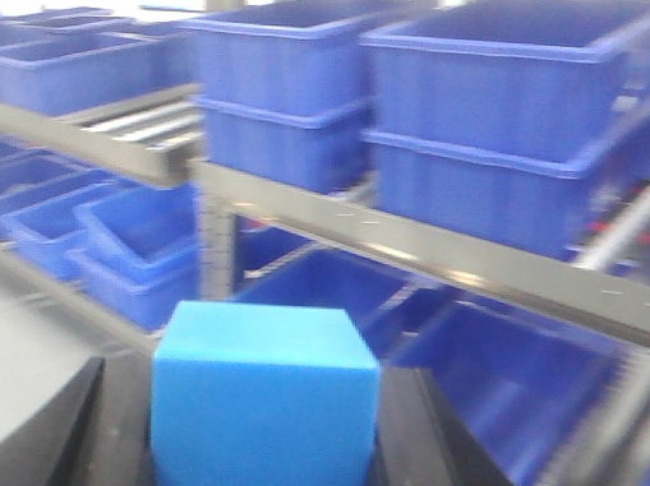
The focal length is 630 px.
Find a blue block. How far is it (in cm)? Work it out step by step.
Location: (264, 389)
Endpoints: (152, 428), (372, 441)
Span in pixels = √((372 − 152)² + (441 − 428)²) = 220 px
Real span ≈ 3.2 cm
Depth = focal length × real span / span in pixels = 630 × 3.2 / 220 = 9.2 cm
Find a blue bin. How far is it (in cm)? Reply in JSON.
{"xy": [524, 77], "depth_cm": 85.6}
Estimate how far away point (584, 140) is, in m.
0.902
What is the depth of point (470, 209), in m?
0.974
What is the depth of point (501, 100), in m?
0.891
